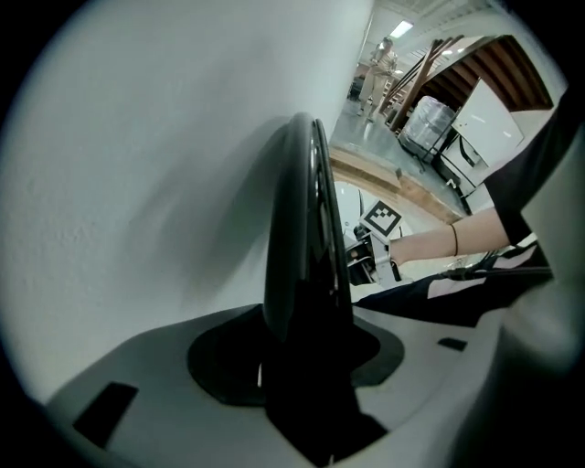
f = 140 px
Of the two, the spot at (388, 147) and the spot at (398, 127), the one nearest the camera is the spot at (388, 147).
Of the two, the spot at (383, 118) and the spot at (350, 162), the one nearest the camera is the spot at (350, 162).
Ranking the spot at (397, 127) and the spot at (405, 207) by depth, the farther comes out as the spot at (397, 127).
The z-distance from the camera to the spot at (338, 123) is 1.83 m.
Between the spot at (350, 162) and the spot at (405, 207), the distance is 0.97 m.
